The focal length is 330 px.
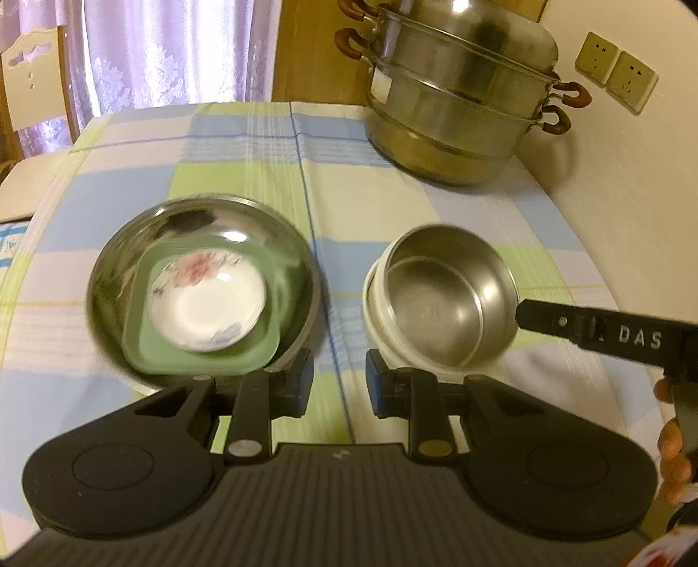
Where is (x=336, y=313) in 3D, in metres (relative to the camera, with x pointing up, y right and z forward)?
(-0.035, -0.004, 0.307)

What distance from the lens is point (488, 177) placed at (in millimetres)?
443

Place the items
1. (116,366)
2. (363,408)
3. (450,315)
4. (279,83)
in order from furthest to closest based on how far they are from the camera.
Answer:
(279,83) → (450,315) → (363,408) → (116,366)

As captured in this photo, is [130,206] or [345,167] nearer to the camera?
[130,206]

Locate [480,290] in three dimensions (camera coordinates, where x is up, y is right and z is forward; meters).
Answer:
(-0.013, 0.123, 0.268)

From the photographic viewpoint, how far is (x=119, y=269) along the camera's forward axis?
0.26 m

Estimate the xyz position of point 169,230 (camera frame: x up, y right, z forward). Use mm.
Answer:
(47, -174, 299)

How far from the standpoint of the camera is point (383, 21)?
336 mm

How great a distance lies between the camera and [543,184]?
54.8cm

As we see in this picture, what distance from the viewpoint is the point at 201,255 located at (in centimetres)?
29.3

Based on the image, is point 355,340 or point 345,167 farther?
point 345,167

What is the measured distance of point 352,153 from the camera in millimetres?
473

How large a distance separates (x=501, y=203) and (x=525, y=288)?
0.551 feet

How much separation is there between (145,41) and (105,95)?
33.5cm

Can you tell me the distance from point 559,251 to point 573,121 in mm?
267

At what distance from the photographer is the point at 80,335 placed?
0.23 meters

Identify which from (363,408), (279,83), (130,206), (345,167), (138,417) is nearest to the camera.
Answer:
(138,417)

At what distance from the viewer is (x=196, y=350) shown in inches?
9.91

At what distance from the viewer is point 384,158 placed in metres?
0.48

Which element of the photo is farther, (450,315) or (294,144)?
(294,144)

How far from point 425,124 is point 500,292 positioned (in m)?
0.25

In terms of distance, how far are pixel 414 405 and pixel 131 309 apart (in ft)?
0.89

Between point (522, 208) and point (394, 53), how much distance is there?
32.4 centimetres
